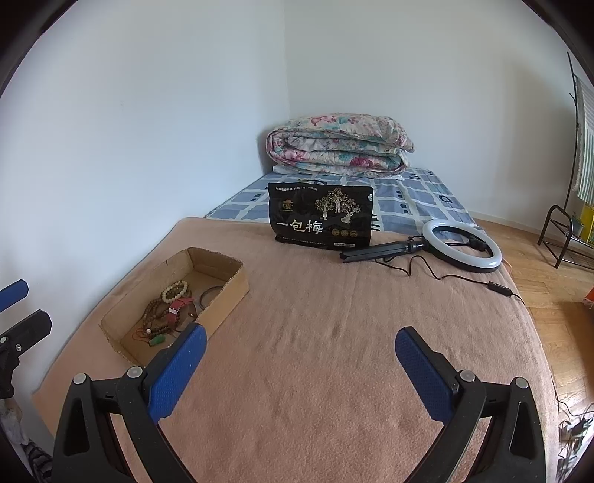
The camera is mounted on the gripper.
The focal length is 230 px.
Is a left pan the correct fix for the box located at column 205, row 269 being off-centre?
Yes
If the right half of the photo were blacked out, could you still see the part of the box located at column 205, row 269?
Yes
